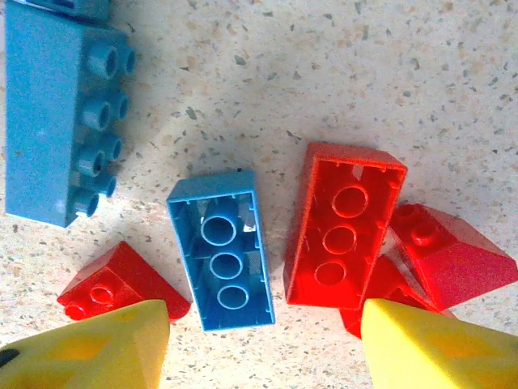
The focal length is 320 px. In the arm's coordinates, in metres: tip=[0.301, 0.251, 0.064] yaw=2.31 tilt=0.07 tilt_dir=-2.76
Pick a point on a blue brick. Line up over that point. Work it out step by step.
Blue brick: at (213, 208)
Going straight down, the gripper lands at: (262, 256)
Offset right in the image ≈ -0.019 m
Offset up in the image ≈ 0.020 m
Image right, in the arm's axes = (cos(yaw), sin(yaw)) = (cos(2.31), sin(2.31)) = (-0.674, 0.739)
Image up, in the arm's axes = (-sin(yaw), cos(yaw)) = (-0.739, -0.674)
Move = offset right × image right + offset up × image up = -0.019 × (-0.674, 0.739) + 0.020 × (-0.739, -0.674) = (-0.002, -0.028) m
Goal = tip + move = (0.301, 0.251) + (-0.002, -0.028) = (0.299, 0.223) m
Distance to move = √((-0.002)² + (-0.028)²) = 0.028 m
Lined up before moving (within 0.02 m)? 0.028 ≥ 0.02, so no
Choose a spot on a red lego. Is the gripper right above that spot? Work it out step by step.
Red lego: at (119, 279)
Going straight down, the gripper lands at: (262, 256)
Offset right in the image ≈ -0.059 m
Offset up in the image ≈ -0.013 m
Image right, in the arm's axes = (cos(yaw), sin(yaw)) = (cos(2.31), sin(2.31)) = (-0.674, 0.739)
Image up, in the arm's axes = (-sin(yaw), cos(yaw)) = (-0.739, -0.674)
Move = offset right × image right + offset up × image up = -0.059 × (-0.674, 0.739) + (-0.013) × (-0.739, -0.674) = (0.049, -0.035) m
Goal = tip + move = (0.301, 0.251) + (0.049, -0.035) = (0.350, 0.216) m
Distance to move = √(0.049² + (-0.035)²) = 0.060 m
Lined up (within 0.02 m)? 0.060 ≥ 0.02, so no
